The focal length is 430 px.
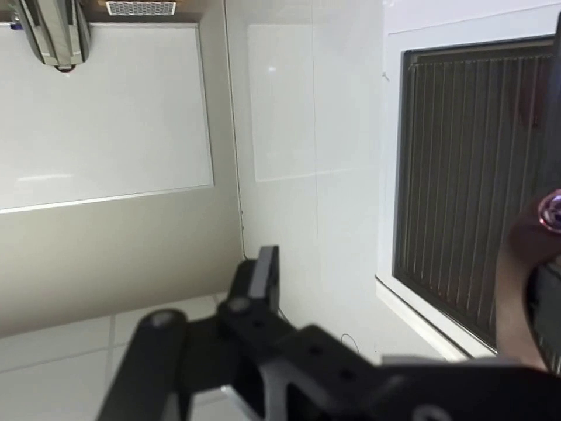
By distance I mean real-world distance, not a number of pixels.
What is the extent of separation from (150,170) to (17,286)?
96.7cm

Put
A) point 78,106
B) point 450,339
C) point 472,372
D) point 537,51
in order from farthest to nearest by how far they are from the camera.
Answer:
point 78,106 → point 450,339 → point 537,51 → point 472,372

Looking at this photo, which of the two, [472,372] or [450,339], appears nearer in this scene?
[472,372]

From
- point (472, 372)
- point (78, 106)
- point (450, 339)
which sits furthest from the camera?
point (78, 106)

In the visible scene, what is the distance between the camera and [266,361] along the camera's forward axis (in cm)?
9.7

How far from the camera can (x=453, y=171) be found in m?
0.314

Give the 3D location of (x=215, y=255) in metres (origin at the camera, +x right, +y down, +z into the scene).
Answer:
(-0.415, 0.288, 2.797)

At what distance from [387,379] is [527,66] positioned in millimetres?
233

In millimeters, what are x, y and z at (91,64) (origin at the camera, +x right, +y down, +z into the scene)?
(-982, -766, 2329)

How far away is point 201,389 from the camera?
11.6cm

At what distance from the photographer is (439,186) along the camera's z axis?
332 millimetres

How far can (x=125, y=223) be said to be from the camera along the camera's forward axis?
8.479 ft

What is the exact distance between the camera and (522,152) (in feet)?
0.833

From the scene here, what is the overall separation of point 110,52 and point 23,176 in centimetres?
80.2

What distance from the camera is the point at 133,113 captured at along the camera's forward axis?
244.7 cm

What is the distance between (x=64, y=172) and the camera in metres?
2.426

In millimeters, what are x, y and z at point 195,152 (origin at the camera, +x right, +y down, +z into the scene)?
(-501, -343, 2600)

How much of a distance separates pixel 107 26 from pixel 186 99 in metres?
0.524

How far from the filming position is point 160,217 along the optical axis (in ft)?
8.638

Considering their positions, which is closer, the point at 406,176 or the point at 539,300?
the point at 539,300

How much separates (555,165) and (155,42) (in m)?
2.476

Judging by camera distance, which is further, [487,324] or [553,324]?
[487,324]

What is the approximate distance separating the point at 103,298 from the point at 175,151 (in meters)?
0.981
